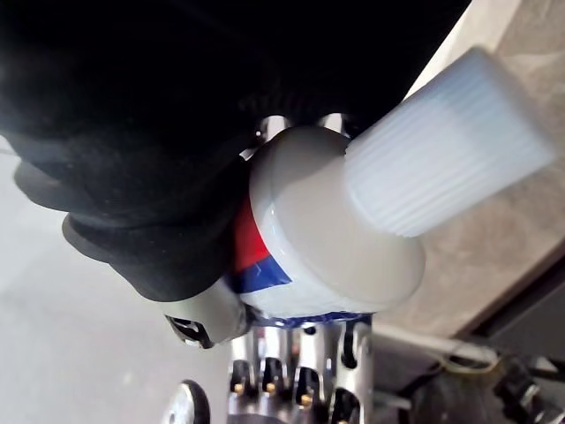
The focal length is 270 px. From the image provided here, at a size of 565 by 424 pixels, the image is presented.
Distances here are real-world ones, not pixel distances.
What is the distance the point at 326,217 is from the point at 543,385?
3.691 feet

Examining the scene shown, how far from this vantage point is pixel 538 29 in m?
0.146

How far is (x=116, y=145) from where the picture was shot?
0.044 meters

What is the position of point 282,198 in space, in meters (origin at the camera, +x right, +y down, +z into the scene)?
(0.002, -0.006, 0.062)

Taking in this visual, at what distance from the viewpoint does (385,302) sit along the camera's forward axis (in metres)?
0.071

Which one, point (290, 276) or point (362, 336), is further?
point (362, 336)

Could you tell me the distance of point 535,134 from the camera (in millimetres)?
49

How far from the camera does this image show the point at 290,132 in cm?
7.0

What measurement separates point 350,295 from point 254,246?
0.088ft

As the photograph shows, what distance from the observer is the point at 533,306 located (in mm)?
294

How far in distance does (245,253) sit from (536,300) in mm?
372

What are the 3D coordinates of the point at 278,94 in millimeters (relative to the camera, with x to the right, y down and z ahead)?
(1, -36, 75)

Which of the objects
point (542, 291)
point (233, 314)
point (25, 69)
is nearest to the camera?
point (25, 69)

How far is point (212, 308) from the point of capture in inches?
3.17

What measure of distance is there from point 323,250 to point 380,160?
2.4 cm

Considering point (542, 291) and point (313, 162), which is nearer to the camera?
point (313, 162)

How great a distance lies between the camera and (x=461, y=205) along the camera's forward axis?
0.062 meters

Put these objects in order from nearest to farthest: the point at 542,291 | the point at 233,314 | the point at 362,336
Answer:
the point at 233,314 < the point at 362,336 < the point at 542,291

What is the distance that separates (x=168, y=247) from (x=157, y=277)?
0.011m

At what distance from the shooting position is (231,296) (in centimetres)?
8.2

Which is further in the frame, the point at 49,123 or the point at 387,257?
the point at 387,257

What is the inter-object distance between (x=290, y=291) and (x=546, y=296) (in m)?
0.361

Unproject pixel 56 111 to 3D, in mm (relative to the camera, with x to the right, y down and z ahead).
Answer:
(-33, -17, 40)
